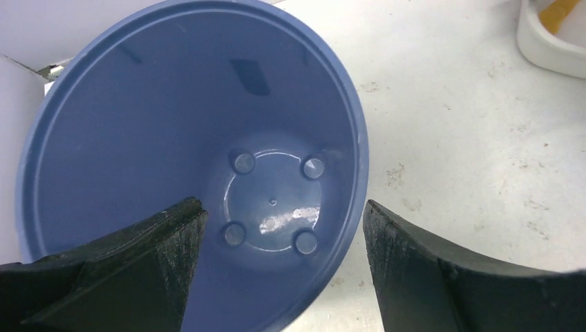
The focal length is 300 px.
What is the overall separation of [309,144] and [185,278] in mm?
319

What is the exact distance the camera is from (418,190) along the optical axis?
42.0 centimetres

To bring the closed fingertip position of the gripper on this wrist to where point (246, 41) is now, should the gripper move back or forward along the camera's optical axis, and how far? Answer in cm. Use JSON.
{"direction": "forward", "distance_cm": 9.4}

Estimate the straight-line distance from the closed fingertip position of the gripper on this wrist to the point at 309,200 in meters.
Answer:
0.298

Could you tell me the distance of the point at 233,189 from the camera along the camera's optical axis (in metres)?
0.464

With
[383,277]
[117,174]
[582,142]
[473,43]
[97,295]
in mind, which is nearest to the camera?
[97,295]

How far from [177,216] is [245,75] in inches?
8.39

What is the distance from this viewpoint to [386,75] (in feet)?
1.522

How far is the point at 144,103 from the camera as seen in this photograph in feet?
0.929

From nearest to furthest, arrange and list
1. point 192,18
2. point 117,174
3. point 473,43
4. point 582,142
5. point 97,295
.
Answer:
point 97,295, point 192,18, point 117,174, point 582,142, point 473,43

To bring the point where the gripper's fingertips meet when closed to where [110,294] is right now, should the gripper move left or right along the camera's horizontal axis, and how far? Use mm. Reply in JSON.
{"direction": "left", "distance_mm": 41}

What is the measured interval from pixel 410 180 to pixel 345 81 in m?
0.288

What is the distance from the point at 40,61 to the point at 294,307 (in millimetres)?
718

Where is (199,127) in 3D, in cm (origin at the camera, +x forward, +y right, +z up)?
(36.6, -11.3, 5.2)

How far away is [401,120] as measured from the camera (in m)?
0.445

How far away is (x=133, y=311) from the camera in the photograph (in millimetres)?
86

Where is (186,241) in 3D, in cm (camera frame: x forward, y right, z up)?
(12.7, -4.4, -3.1)

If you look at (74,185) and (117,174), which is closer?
(74,185)

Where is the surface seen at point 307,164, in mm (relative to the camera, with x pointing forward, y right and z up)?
(454, 25, 8)

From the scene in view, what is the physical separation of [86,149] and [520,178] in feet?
1.659

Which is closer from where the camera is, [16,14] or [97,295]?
[97,295]

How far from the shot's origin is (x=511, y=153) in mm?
407

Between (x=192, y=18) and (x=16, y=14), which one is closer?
(x=192, y=18)

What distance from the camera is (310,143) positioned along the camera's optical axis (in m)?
0.422

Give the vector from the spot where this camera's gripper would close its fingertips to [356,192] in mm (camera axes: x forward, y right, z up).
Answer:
(19, 42, 4)

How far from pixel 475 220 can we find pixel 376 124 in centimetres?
18.7

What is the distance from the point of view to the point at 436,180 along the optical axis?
41.8 cm
